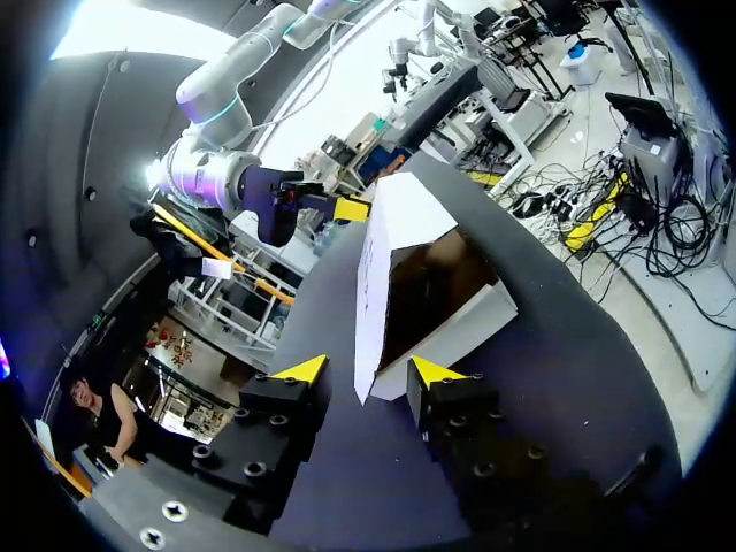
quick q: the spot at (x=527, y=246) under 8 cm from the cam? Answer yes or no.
no
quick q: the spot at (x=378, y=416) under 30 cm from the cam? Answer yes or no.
yes
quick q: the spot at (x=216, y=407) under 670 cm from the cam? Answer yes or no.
yes
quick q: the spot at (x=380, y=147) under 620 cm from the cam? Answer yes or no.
yes
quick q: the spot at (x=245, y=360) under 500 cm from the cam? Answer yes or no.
yes
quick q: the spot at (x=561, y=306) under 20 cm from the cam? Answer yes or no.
yes
